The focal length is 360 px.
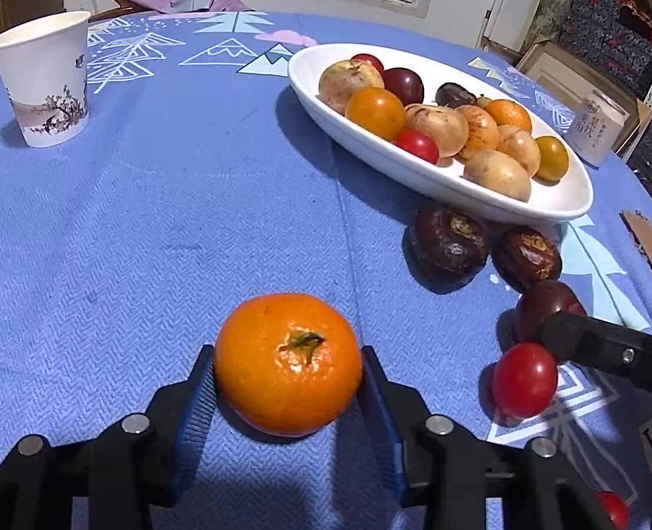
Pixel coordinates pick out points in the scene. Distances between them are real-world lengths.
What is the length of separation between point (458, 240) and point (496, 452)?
108 millimetres

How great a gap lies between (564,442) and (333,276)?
139mm

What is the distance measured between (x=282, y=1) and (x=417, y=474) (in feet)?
4.748

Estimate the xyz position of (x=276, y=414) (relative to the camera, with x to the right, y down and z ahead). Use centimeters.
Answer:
(-1.3, 4.1, 9.3)

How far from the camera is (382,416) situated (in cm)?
8.7

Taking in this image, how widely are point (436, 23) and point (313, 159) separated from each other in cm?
143.7

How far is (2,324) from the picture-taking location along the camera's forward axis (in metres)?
0.104

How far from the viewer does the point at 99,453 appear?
0.058 meters

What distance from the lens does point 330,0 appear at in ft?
3.625

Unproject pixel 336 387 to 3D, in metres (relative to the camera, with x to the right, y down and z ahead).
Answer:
(0.003, 0.034, 0.098)

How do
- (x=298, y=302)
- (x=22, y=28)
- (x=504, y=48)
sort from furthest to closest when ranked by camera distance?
(x=504, y=48) → (x=22, y=28) → (x=298, y=302)

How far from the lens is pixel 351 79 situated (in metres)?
0.218

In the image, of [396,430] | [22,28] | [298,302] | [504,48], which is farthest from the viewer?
[504,48]

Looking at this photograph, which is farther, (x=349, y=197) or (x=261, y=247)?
(x=349, y=197)

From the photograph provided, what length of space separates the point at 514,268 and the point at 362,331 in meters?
0.097

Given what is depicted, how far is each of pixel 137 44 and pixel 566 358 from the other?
0.477 m

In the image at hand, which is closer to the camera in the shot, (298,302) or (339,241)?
(298,302)

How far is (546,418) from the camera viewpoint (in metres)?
0.136

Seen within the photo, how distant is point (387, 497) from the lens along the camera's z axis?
10.4 centimetres

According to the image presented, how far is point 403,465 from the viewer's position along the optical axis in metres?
0.070

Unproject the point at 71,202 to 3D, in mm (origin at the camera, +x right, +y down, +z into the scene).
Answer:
(-132, -34, 155)

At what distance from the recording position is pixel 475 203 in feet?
0.569

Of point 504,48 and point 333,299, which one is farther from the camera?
point 504,48
